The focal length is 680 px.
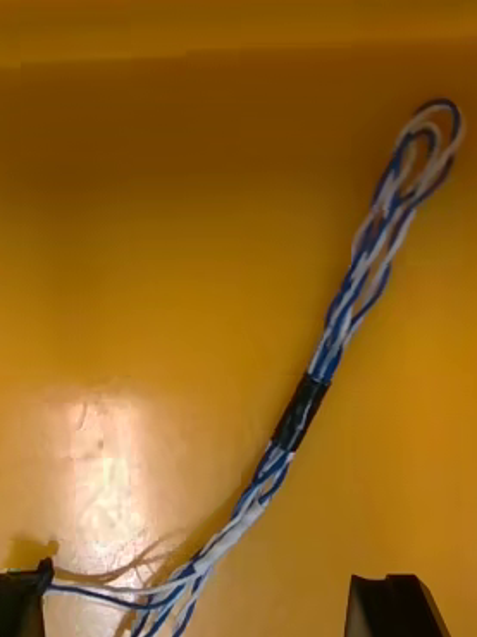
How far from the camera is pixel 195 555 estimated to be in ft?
0.522

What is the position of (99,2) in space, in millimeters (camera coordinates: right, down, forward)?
(-26, -60, 123)

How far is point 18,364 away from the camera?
14.4cm

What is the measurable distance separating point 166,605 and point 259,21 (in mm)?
132

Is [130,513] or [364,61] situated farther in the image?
[130,513]

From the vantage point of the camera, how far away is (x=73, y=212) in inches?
5.31

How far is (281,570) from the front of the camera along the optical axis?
166mm

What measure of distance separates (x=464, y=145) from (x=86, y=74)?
76mm

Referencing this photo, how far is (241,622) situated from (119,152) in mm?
115

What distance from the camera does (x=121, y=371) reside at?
0.480 ft

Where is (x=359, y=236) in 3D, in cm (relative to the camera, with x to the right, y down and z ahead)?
(2.5, -1.7, 14.0)

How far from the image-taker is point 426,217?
0.141 metres

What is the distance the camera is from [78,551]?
6.27 inches

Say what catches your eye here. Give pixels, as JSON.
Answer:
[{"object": "blue-white cable", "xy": [300, 414]}]

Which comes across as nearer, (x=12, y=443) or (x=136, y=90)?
(x=136, y=90)

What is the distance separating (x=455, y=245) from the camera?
0.471 ft

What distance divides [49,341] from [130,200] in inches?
1.37
